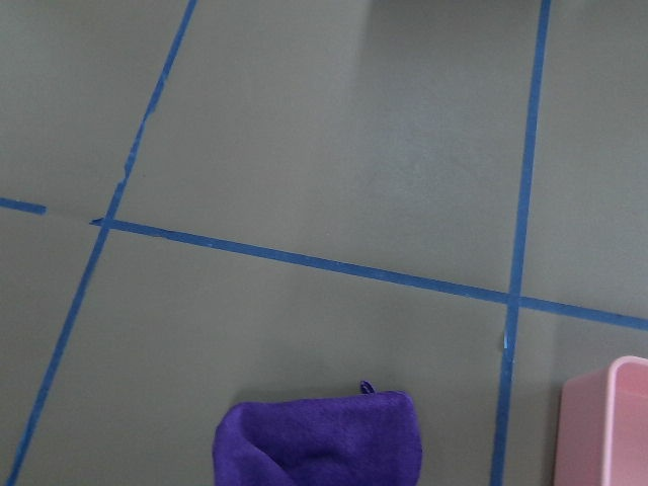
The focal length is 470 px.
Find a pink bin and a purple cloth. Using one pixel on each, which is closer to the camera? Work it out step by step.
Pink bin: at (601, 451), depth ~ 29.2 cm
Purple cloth: at (351, 440), depth ~ 38.3 cm
Depths: 29.2 < 38.3
Answer: pink bin
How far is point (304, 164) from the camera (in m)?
0.48
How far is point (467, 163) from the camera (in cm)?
46.6
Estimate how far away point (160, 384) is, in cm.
42.4
